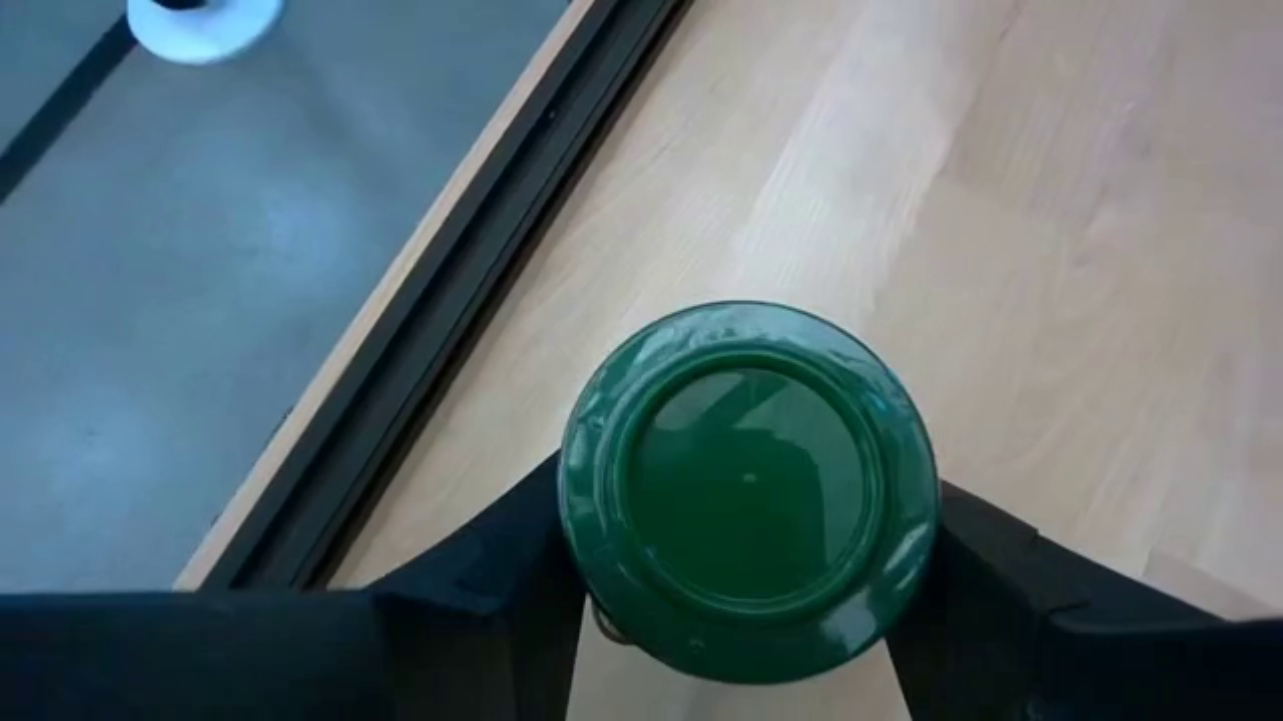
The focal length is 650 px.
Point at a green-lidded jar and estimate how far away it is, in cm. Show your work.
Pixel: (750, 489)
Edges: (749, 303), (749, 681)
Size in the image = 681 - 303 = 378 px
True size: about 4.3 cm
Depth = focal length * true size / size in the image = 650 * 4.3 / 378 = 7.4 cm
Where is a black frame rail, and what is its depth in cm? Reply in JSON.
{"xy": [287, 543], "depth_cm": 16.3}
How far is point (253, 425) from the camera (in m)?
0.94
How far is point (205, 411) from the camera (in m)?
0.94
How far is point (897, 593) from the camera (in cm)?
7.1
